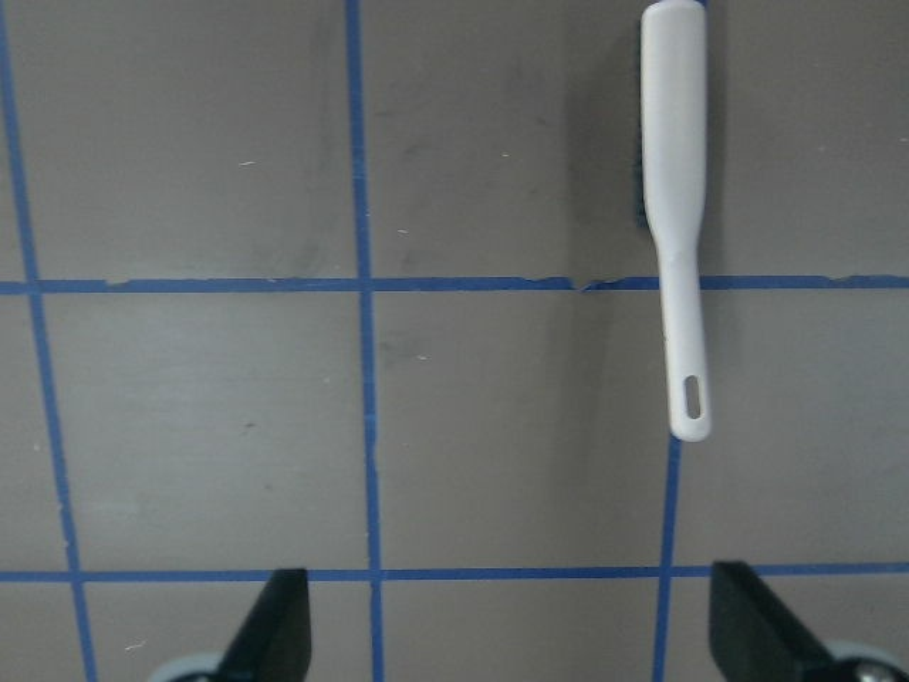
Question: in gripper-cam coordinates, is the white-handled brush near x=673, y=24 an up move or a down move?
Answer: up

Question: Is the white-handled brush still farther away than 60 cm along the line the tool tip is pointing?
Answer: Nope.

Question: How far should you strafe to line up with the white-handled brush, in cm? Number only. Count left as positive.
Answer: -11.6

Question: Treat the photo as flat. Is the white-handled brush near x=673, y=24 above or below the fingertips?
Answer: Above.

